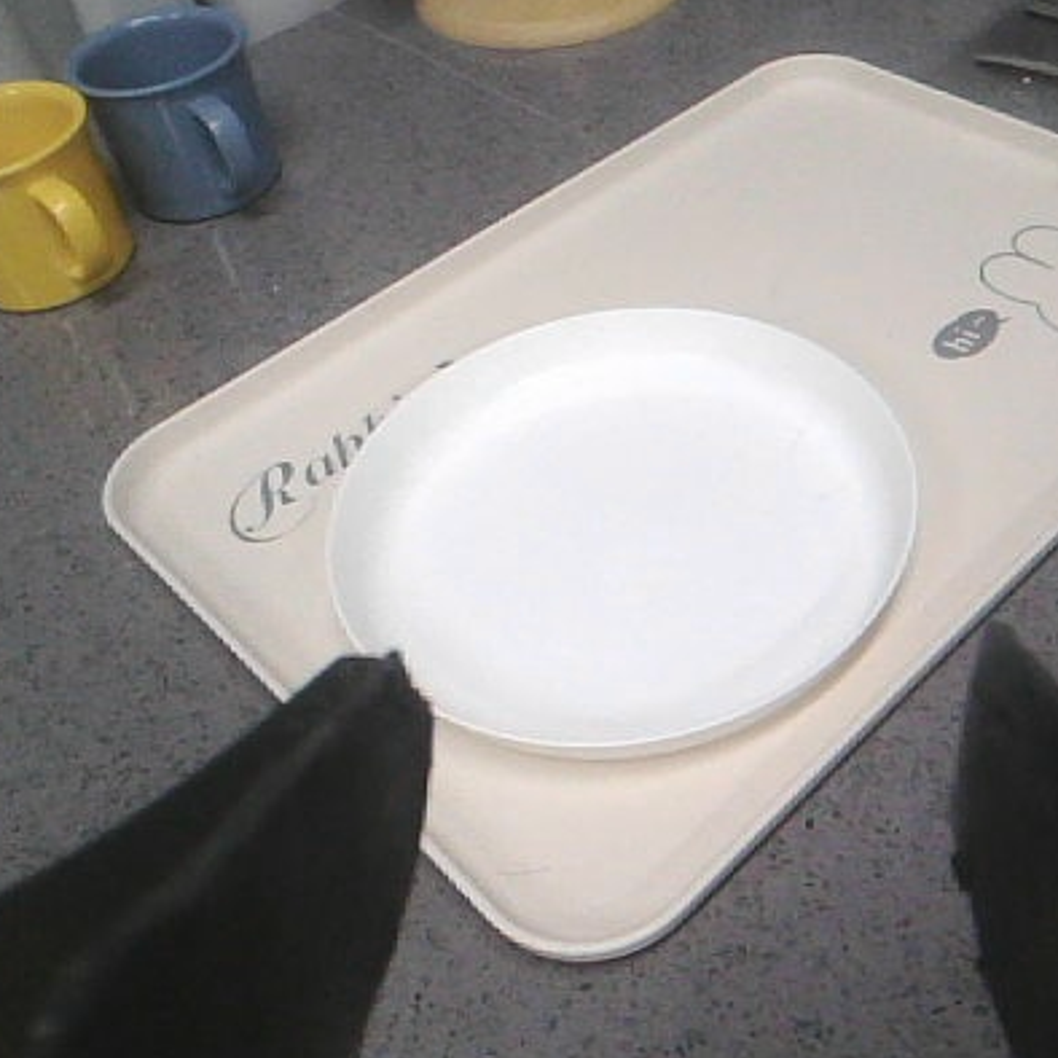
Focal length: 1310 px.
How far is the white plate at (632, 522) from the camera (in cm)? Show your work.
Physical span ≈ 18.3 cm
Edges: (331, 533), (911, 533)
Apparent span = 911 - 331 = 580 px
Depth = focal length · physical span / apparent span = 1310 · 18.3 / 580 = 41.3 cm
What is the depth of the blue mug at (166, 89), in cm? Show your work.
Physical span ≈ 9.1 cm
Edges: (147, 15), (201, 217)
Apparent span = √((201 - 147)² + (217 - 15)²) = 209 px
Depth = focal length · physical span / apparent span = 1310 · 9.1 / 209 = 57.0 cm
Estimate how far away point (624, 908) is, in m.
0.336
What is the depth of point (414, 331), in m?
0.513
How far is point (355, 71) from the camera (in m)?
0.676
